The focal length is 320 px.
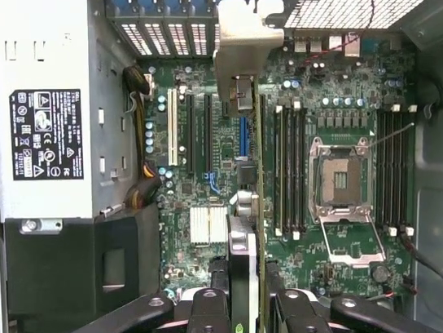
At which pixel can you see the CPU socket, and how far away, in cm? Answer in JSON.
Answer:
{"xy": [340, 178], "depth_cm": 37.7}

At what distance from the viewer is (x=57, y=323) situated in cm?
23.5

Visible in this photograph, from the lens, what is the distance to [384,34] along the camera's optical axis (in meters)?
0.350

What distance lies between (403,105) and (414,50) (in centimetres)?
6.6

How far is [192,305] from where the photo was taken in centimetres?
9.9

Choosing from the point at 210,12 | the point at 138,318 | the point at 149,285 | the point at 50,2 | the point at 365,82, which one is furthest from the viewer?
the point at 365,82

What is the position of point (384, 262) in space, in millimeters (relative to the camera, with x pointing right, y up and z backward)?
(199, -117, -383)

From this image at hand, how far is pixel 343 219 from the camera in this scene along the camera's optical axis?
37.6 centimetres

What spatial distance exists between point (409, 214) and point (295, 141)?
0.544ft

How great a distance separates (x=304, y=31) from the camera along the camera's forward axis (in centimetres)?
34.4

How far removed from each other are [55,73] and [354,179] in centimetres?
32.4

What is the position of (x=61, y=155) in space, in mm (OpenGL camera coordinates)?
(-114, 8, -229)

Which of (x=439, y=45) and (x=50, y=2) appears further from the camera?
(x=439, y=45)

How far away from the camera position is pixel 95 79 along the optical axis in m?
0.244

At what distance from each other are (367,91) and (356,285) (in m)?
0.233

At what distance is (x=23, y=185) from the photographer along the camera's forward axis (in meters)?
0.229

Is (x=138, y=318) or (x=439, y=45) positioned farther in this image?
(x=439, y=45)

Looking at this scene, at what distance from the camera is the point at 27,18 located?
226 millimetres

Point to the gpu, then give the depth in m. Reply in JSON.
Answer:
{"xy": [242, 250], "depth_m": 0.131}
